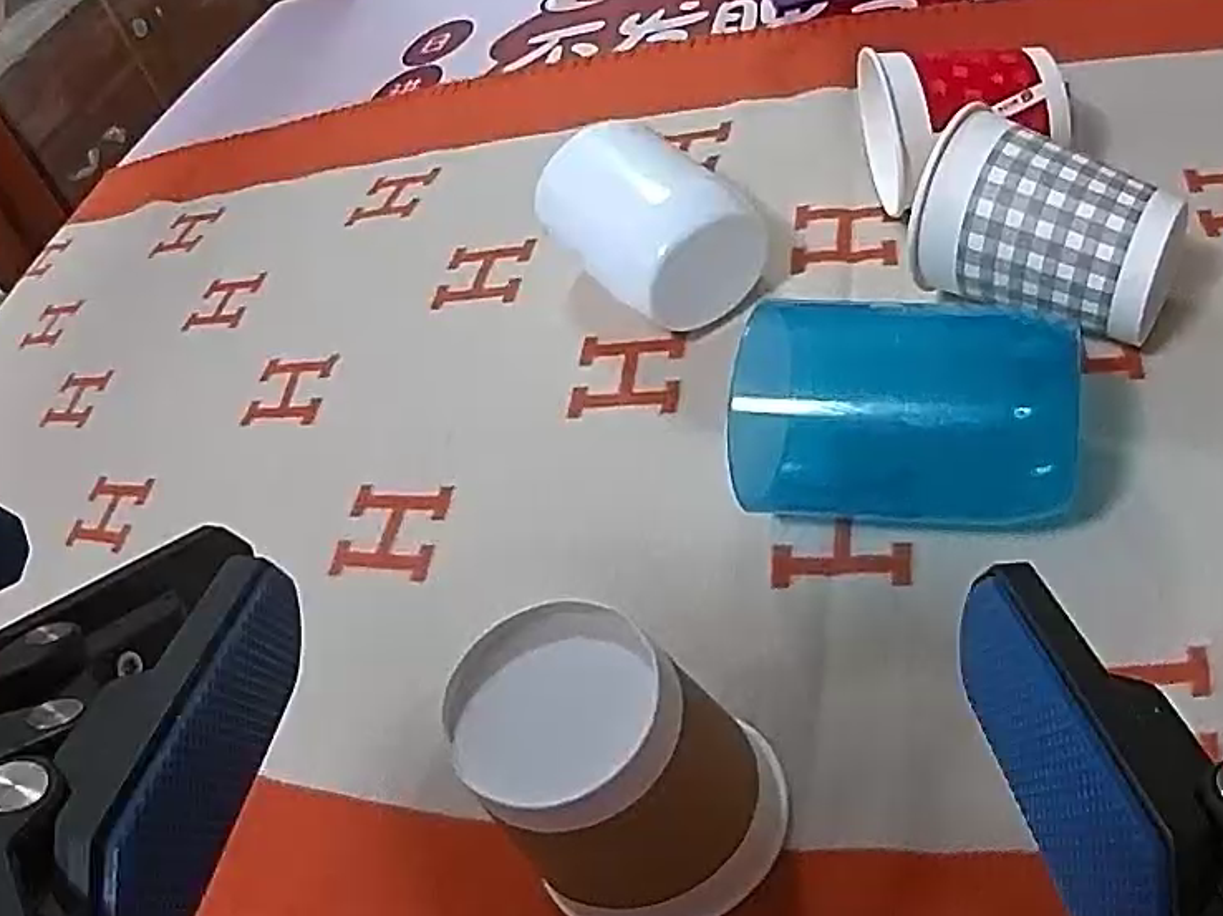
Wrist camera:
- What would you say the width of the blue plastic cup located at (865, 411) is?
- 2.7 inches
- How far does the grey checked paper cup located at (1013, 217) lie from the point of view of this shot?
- 12.9 inches
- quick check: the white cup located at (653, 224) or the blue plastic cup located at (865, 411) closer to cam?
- the blue plastic cup
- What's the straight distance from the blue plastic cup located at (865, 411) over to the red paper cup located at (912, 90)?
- 6.2 inches
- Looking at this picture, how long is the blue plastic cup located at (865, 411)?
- 4.1 inches
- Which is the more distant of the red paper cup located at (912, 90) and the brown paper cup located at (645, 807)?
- the red paper cup
